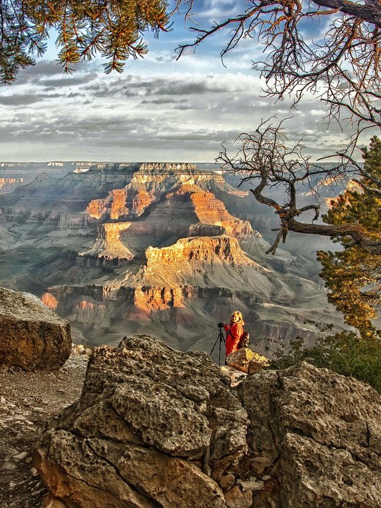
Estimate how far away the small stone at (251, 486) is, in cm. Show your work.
Endpoints: (240, 484), (263, 485)
Physical size: about 14.8 cm
Size in the image = sqrt((263 - 240)^2 + (485 - 484)^2) = 23 px
Focal length: about 540 px
Distance = focal length * physical size / size in the image = 540 * 14.8 / 23 = 347.5 cm
